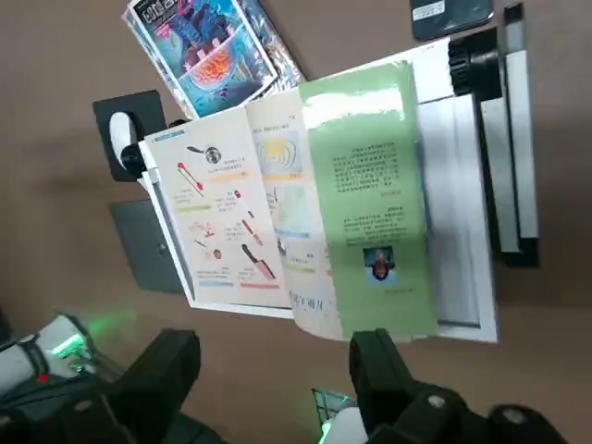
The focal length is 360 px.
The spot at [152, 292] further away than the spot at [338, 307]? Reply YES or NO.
YES
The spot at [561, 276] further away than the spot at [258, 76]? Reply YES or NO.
NO
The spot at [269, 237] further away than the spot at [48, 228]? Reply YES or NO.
NO
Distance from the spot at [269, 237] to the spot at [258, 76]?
Approximately 22.8 cm
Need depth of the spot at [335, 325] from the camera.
Approximately 35.1 cm
